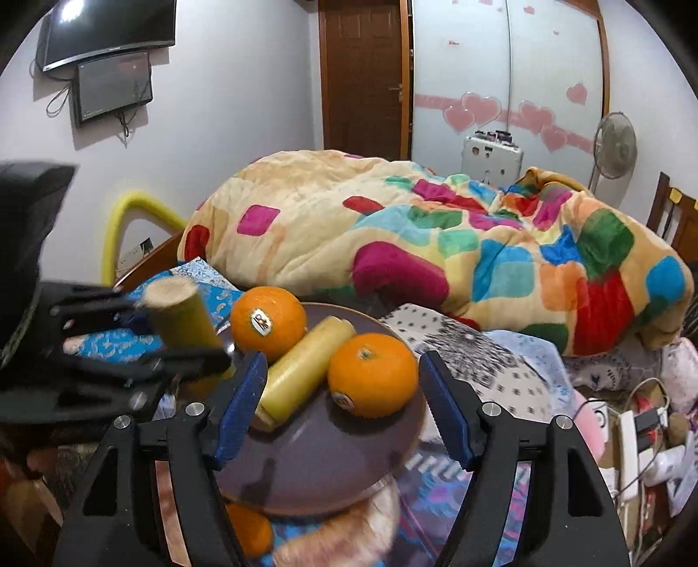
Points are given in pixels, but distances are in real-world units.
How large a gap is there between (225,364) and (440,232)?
18.37 inches

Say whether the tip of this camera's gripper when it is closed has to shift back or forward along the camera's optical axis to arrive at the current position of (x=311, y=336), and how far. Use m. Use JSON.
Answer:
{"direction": "forward", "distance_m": 0.077}

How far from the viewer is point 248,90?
4.663 feet

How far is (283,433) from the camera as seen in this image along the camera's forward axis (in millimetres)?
172

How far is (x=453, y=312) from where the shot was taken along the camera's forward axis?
40.3 cm

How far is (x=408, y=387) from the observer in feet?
0.542

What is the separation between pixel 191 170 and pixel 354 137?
1.678 meters

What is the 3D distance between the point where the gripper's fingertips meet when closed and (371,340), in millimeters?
56

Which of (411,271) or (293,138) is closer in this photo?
(411,271)

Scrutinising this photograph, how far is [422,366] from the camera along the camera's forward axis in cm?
10.8

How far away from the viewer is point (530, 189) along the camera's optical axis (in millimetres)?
762

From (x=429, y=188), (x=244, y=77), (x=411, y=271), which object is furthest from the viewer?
(x=244, y=77)

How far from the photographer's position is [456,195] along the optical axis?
766mm

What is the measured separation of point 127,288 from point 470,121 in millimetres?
2030

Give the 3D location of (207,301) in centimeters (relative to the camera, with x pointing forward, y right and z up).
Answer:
(30.2, -16.4, -1.5)

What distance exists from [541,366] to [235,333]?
37.9cm

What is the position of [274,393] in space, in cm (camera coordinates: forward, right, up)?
(16.4, -4.4, -6.8)

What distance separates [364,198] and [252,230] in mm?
265

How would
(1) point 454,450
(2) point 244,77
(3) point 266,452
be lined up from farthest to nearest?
1. (2) point 244,77
2. (3) point 266,452
3. (1) point 454,450

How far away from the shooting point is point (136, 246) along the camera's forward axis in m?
1.046

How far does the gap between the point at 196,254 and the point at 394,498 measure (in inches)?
27.01

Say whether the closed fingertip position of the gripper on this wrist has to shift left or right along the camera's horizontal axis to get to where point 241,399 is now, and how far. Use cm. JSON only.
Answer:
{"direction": "left", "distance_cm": 3.5}

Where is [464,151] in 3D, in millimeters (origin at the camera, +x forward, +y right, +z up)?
(1308, 721, 803)

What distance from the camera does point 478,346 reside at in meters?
0.220

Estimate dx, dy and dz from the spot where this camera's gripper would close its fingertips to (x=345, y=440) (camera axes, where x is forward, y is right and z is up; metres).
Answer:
(0.037, 0.002, -0.068)

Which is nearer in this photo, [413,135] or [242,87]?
[242,87]
